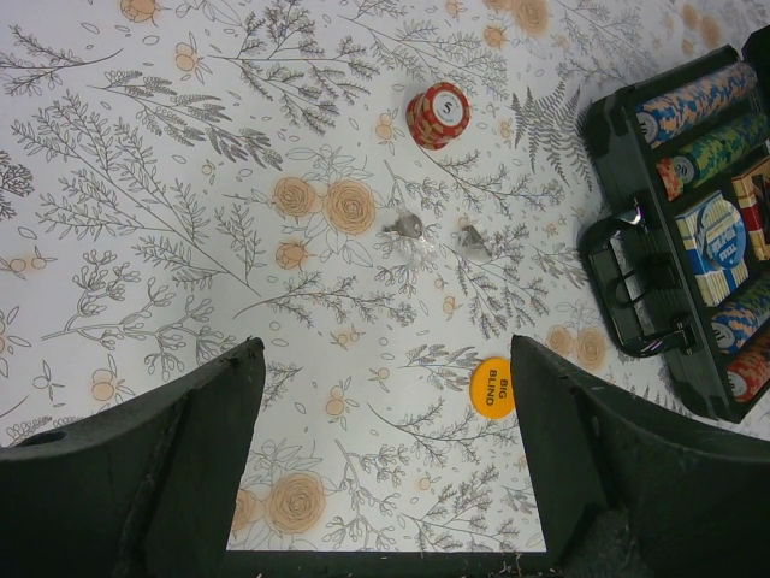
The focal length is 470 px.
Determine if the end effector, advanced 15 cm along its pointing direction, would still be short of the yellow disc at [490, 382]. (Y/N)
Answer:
N.
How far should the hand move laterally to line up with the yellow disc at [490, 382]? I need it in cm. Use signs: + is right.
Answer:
8.1
